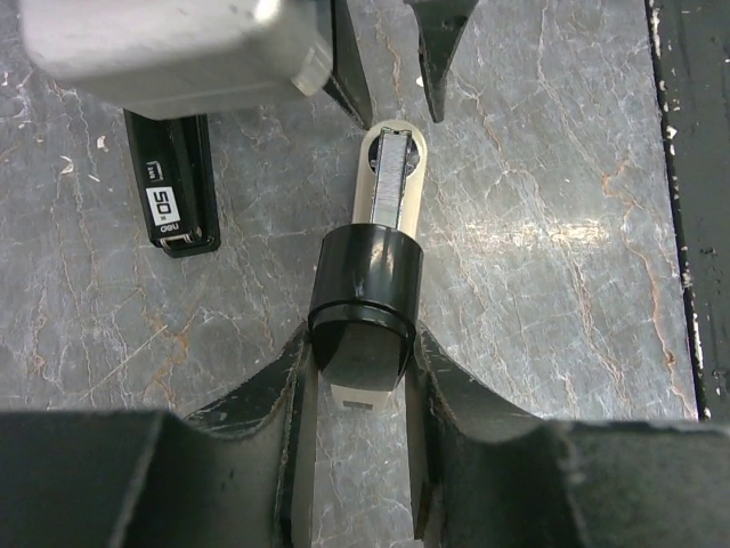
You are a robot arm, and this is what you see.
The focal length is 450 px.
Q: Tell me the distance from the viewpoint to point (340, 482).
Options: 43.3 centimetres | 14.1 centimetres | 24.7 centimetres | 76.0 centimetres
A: 24.7 centimetres
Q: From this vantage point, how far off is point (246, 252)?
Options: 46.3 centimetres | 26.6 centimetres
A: 26.6 centimetres
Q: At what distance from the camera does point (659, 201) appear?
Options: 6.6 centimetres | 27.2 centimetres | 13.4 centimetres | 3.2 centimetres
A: 27.2 centimetres
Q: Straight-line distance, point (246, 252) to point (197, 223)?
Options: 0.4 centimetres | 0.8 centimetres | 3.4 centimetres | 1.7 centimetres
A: 3.4 centimetres
